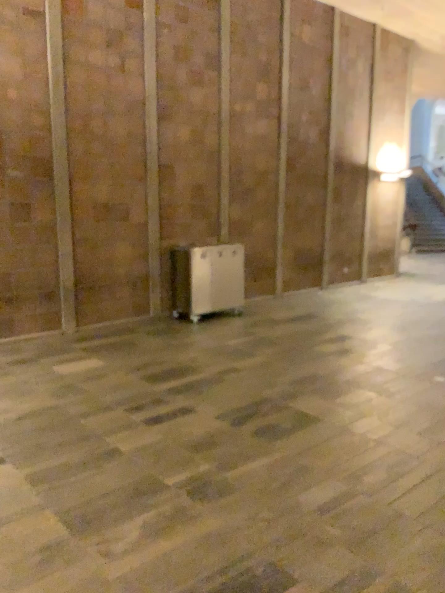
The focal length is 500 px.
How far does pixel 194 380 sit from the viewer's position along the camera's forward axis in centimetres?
447

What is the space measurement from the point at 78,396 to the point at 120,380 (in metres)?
0.47

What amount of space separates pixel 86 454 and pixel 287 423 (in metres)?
1.40

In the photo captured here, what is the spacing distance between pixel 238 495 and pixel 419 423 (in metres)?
1.62

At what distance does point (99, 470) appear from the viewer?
2.94 m

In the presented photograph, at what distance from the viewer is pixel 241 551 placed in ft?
7.42

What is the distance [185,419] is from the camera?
3.65 m

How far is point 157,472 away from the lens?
9.57 feet

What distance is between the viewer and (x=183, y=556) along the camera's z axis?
2.23 metres

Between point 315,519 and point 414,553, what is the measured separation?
1.57 ft

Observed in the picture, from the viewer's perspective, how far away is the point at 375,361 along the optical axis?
4.91m

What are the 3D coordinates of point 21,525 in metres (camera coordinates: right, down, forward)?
(-0.99, 1.13, 2.43)

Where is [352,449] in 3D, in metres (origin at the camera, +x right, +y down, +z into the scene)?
(0.83, 1.00, 3.22)

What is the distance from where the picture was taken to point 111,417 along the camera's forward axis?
3670 millimetres

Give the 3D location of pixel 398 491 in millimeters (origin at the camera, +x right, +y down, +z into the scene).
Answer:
(970, 1088, 2764)

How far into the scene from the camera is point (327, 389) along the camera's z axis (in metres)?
4.24
